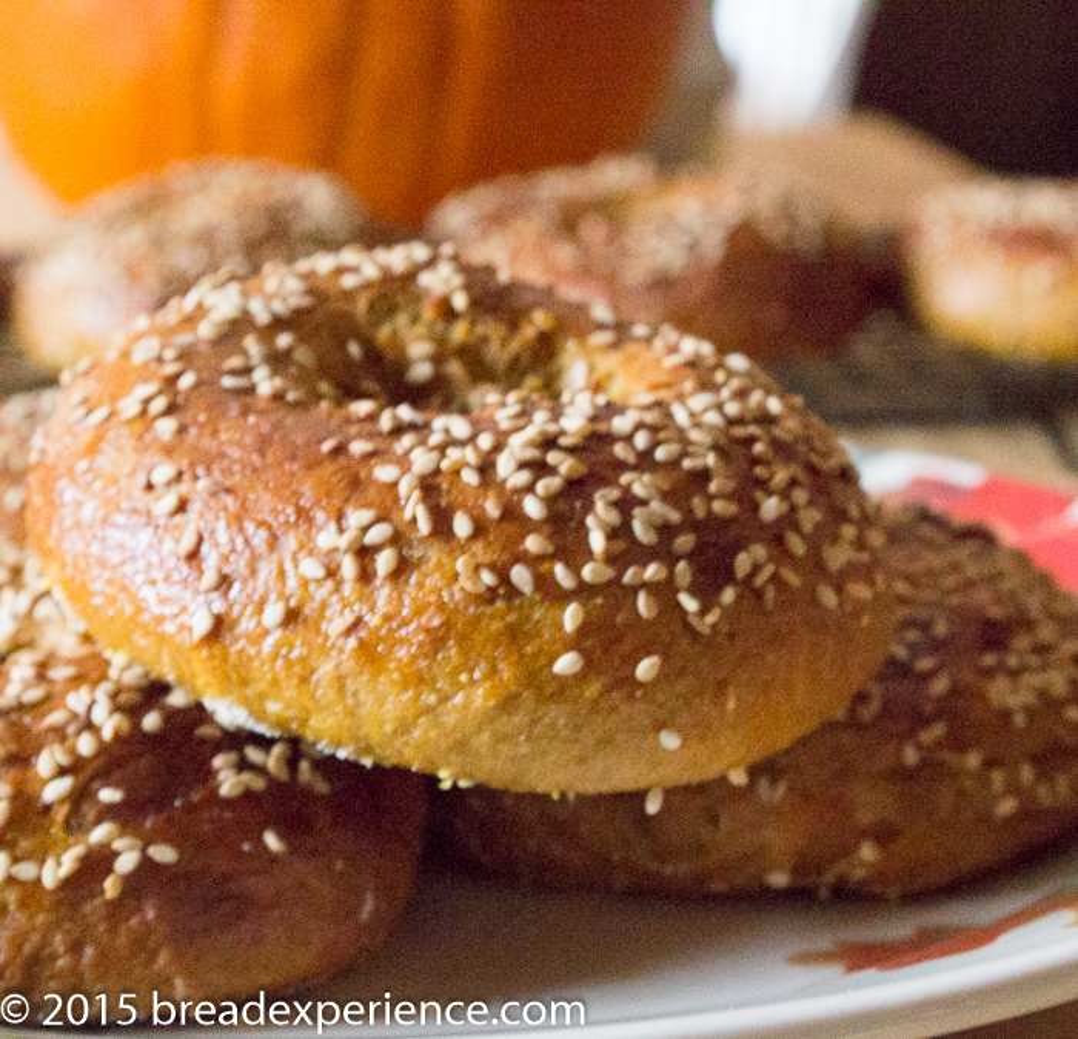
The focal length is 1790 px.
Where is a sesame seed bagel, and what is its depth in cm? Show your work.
Location: (461, 527)
Opposite edges: (42, 440), (892, 613)
Span in pixels = √((892 - 42)² + (613 - 440)²) = 867 px
Actual span ≈ 9.8 cm
Depth = focal length × actual span / span in pixels = 1790 × 9.8 / 867 = 20.2 cm
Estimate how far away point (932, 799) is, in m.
0.224
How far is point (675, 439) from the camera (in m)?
0.209
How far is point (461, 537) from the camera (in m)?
0.196
